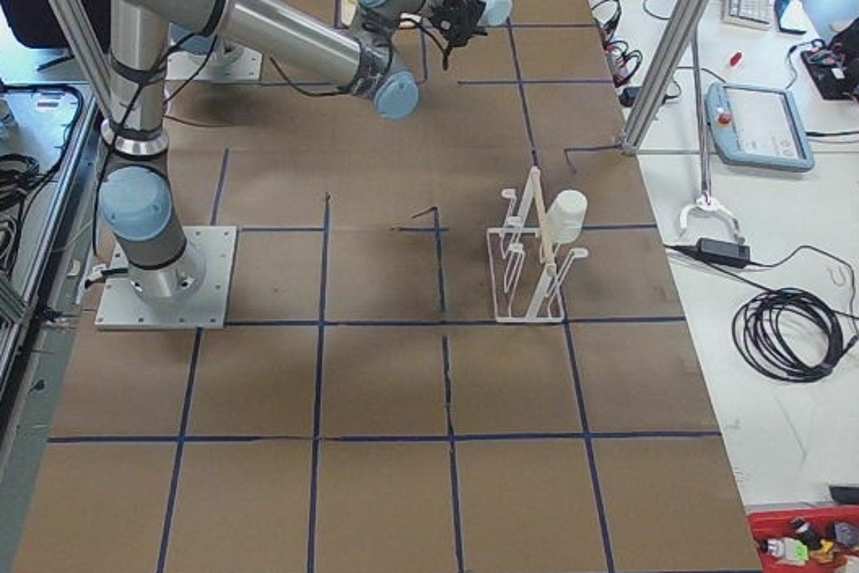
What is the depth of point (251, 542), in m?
0.976
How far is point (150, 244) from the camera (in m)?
1.067
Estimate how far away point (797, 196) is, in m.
1.435
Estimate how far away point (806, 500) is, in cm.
107.4
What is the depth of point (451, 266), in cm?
125.3
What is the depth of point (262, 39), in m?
0.842
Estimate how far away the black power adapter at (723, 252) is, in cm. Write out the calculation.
Opposite edges: (697, 248), (749, 256)
Physical size ≈ 11.0 cm
Size in pixels = √((749 - 697)² + (256 - 248)²) = 53 px
Focal length ≈ 600 px
Depth = focal length × physical size / size in pixels = 600 × 11.0 / 53 = 124.5 cm
